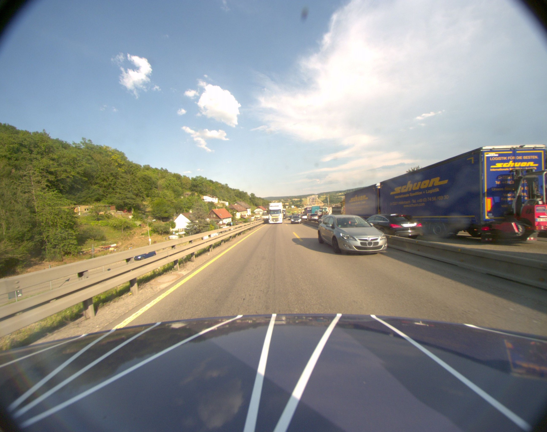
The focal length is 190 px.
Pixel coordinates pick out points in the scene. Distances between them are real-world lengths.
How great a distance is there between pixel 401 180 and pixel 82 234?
200ft

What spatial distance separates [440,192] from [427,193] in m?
0.75

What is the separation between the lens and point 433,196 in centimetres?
1041

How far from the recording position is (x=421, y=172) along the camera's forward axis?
442 inches

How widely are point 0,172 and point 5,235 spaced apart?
1214 cm

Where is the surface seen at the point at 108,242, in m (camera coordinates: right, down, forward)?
(-38.37, 5.57, 44.52)

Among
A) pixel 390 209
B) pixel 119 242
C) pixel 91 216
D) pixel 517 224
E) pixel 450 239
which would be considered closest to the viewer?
pixel 517 224

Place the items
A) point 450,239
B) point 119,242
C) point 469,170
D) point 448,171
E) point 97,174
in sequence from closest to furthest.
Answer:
point 469,170
point 448,171
point 450,239
point 119,242
point 97,174

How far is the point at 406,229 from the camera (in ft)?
30.1

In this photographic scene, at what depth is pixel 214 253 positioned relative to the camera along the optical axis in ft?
30.5

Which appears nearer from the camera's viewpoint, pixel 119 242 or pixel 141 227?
pixel 119 242

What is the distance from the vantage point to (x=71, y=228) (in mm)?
34860

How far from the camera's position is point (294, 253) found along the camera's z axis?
27.1 feet

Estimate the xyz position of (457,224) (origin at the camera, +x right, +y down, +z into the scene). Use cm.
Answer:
(867, 30, 908)

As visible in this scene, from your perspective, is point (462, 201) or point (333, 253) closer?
point (333, 253)

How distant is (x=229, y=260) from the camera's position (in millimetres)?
7453

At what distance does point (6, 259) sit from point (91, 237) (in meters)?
19.8

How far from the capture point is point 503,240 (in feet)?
26.7

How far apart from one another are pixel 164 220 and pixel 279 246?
75.6m

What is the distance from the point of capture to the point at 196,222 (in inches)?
2423

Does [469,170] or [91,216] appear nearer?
[469,170]

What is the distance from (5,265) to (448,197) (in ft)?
149

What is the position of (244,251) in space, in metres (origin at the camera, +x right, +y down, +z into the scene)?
(-1.47, 1.59, 9.26)
